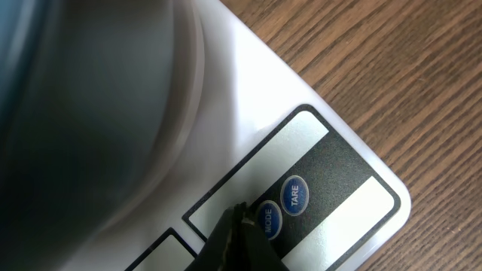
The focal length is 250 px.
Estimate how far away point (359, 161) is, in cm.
9.4
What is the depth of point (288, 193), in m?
0.096
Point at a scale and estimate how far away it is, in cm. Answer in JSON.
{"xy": [273, 154], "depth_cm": 9.6}
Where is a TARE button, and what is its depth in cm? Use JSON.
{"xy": [295, 196], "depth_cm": 9.6}
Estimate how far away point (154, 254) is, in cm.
9.9
